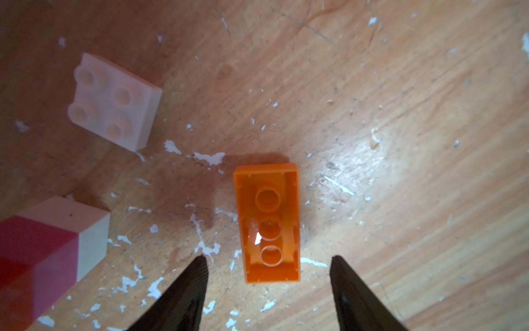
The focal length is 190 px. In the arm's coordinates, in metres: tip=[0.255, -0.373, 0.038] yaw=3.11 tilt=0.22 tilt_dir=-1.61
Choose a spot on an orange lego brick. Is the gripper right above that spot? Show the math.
Orange lego brick: pixel (267, 223)
Where the gripper would land: (267, 256)
Offset right in the picture ≈ 0.000 m
Offset up in the picture ≈ 0.019 m
Picture right, in the arm's axes = (cos(yaw), sin(yaw)) = (cos(3.11), sin(3.11)) = (-1.000, 0.032)
Picture up, in the arm's axes = (-sin(yaw), cos(yaw)) = (-0.032, -1.000)
Move = offset right * picture right + offset up * picture up = 0.000 * (-1.000, 0.032) + 0.019 * (-0.032, -1.000) = (-0.001, -0.019) m
Target = tip + move = (0.255, -0.373) + (-0.001, -0.019) = (0.254, -0.392) m
Length of the move = sqrt((-0.001)^2 + (-0.019)^2) = 0.019 m
Lined up (within 0.02 m)? 0.019 < 0.02, so yes
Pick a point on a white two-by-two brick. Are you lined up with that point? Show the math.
White two-by-two brick: pixel (114, 103)
Where the gripper would land: (267, 256)
Offset right in the picture ≈ -0.069 m
Offset up in the picture ≈ 0.076 m
Picture right, in the arm's axes = (cos(yaw), sin(yaw)) = (cos(3.11), sin(3.11)) = (-1.000, 0.032)
Picture up, in the arm's axes = (-sin(yaw), cos(yaw)) = (-0.032, -1.000)
Move = offset right * picture right + offset up * picture up = -0.069 * (-1.000, 0.032) + 0.076 * (-0.032, -1.000) = (0.067, -0.078) m
Target = tip + move = (0.255, -0.373) + (0.067, -0.078) = (0.322, -0.451) m
Length of the move = sqrt(0.067^2 + (-0.078)^2) = 0.103 m
Lined up (within 0.02 m)? 0.103 >= 0.02, so no
